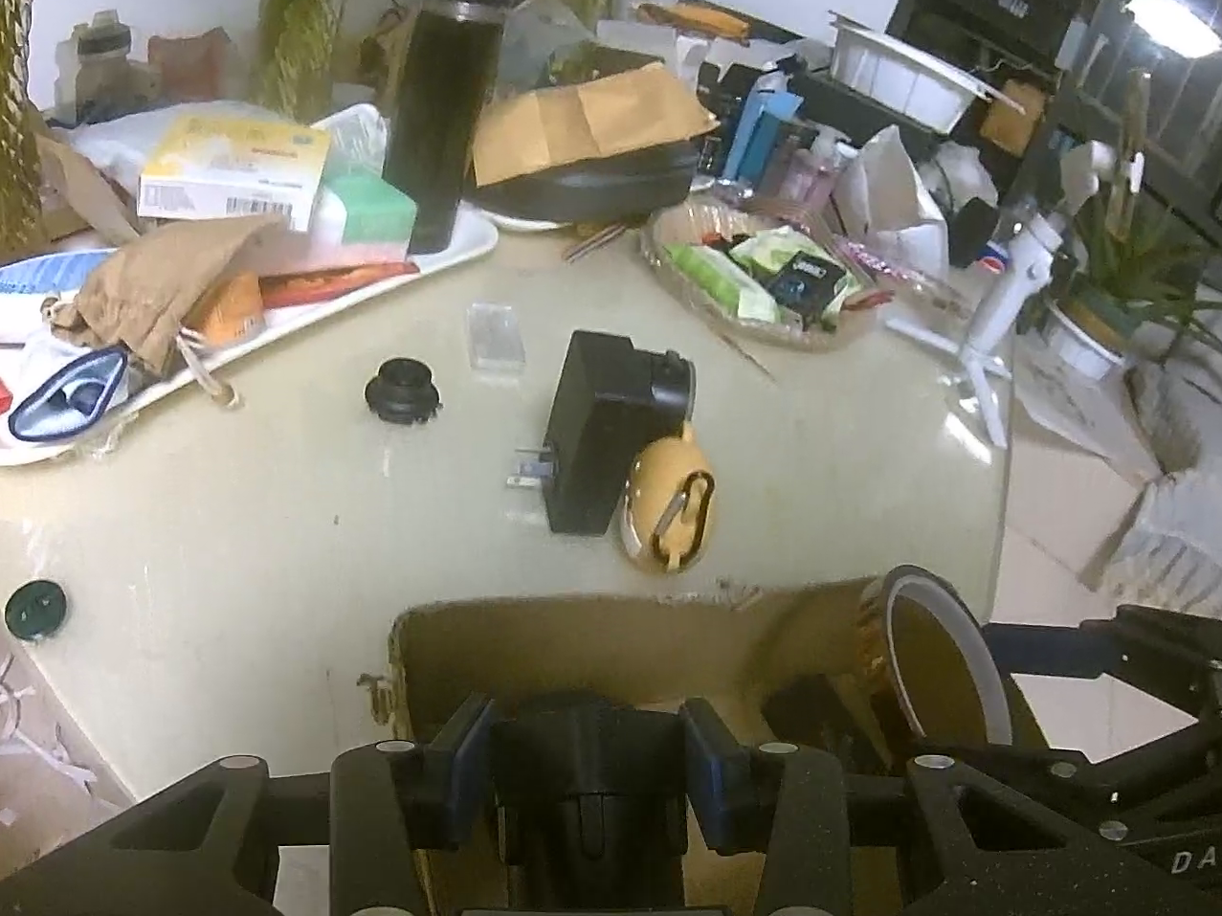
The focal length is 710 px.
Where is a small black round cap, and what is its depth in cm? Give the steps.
Pixel: (401, 394)
Edge pixels: (367, 405), (432, 381)
Span in pixels = √((432 - 367)² + (405 - 381)²) = 69 px
Physical span ≈ 3.8 cm
Depth = focal length × physical span / span in pixels = 710 × 3.8 / 69 = 39.1 cm
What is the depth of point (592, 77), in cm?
68.4
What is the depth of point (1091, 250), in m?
1.33
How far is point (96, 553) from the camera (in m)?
0.27
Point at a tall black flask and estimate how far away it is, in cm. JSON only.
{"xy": [454, 49], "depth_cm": 39.0}
